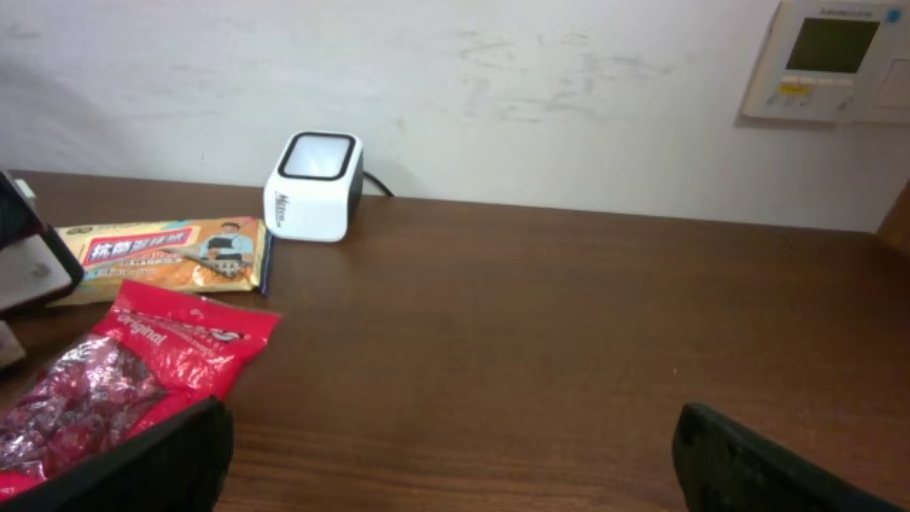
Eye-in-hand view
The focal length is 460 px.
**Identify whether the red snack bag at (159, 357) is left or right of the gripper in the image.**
Left.

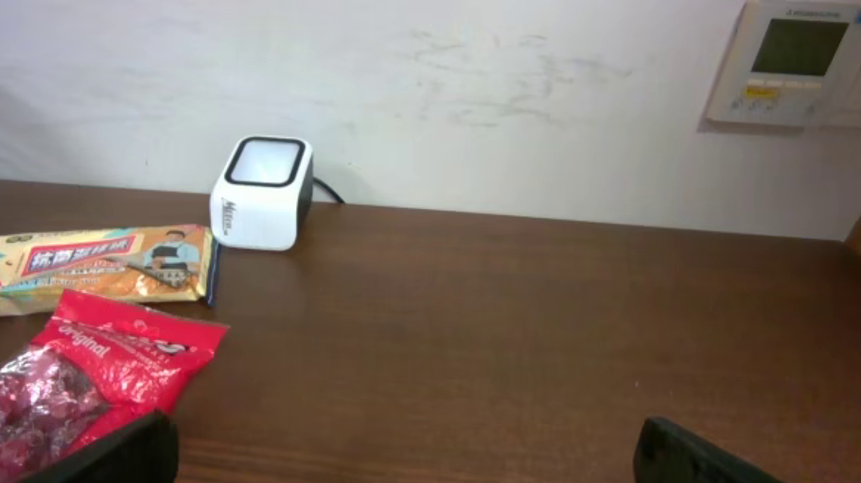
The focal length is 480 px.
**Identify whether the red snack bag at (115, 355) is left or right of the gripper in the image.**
Left.

